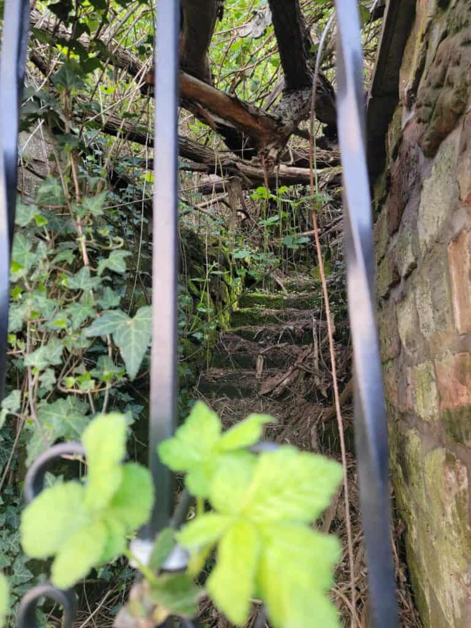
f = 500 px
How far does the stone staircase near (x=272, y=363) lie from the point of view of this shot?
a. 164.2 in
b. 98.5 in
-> a.
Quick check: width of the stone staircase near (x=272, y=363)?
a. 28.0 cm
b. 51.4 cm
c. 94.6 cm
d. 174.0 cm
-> c.
